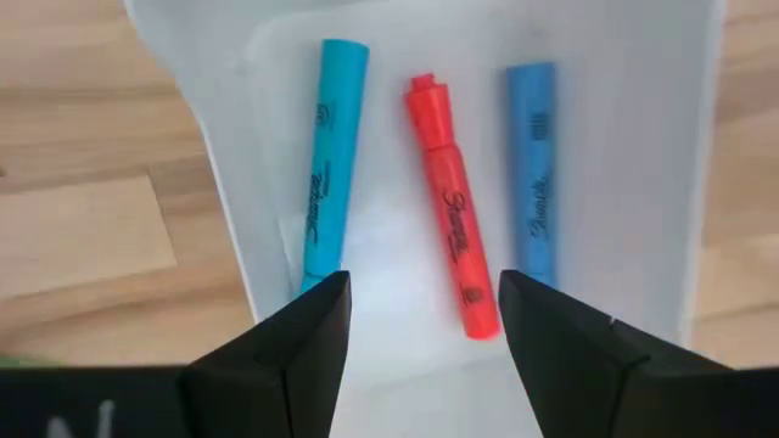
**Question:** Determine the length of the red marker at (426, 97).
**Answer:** Around 121 millimetres.

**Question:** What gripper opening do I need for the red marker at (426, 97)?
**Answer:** Around 15 millimetres.

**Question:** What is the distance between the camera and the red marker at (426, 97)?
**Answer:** Around 154 millimetres.

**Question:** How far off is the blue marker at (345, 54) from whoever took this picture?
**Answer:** Around 144 millimetres.

